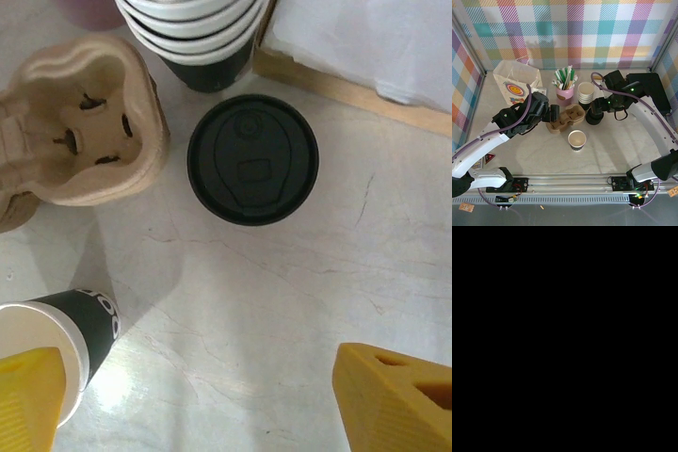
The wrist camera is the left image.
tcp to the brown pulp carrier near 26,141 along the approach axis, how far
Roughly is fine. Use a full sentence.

In the pointing direction, the distance still to close between the jaws and the brown pulp carrier near 26,141 is 19 cm.

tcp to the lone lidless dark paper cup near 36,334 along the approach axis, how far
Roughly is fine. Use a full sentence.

In the pointing direction, the distance still to close between the jaws and the lone lidless dark paper cup near 36,334 is 11 cm.

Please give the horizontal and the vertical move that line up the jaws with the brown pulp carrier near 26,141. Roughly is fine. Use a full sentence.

The sideways and vertical offset from the gripper's axis to the brown pulp carrier near 26,141 is 12 cm left and 1 cm up.

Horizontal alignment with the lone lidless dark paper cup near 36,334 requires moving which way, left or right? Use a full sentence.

In this image, the lone lidless dark paper cup near 36,334 sits on the gripper's left.

